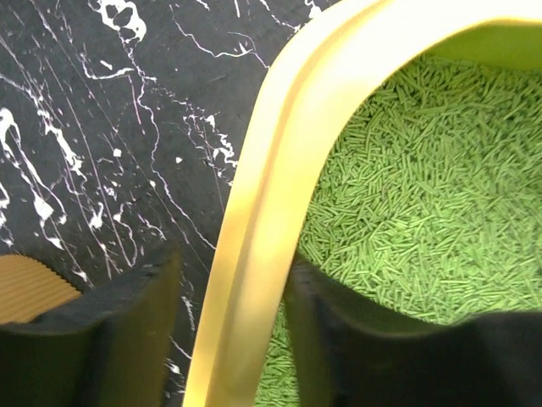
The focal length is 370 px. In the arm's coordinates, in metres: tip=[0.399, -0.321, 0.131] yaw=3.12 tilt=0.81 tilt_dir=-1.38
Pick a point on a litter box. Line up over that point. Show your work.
Litter box: pixel (430, 21)
Going straight down, the gripper lands at: (262, 219)
Error right in the image ~ 0.060 m
Error up in the image ~ 0.067 m
Image right, in the arm's axes = (cos(yaw), sin(yaw)) = (cos(3.12), sin(3.12)) = (-1.000, 0.022)
Image up, in the arm's axes = (-sin(yaw), cos(yaw)) = (-0.022, -1.000)
Move = error right * image right + error up * image up = 0.060 * (-1.000, 0.022) + 0.067 * (-0.022, -1.000) = (-0.061, -0.066) m
New position = tip + move = (0.399, -0.321) + (-0.061, -0.066) = (0.338, -0.387) m
Length of the move = sqrt((-0.061)**2 + (-0.066)**2) = 0.090 m
Lined up already (within 0.02 m)? 0.090 >= 0.02, so no
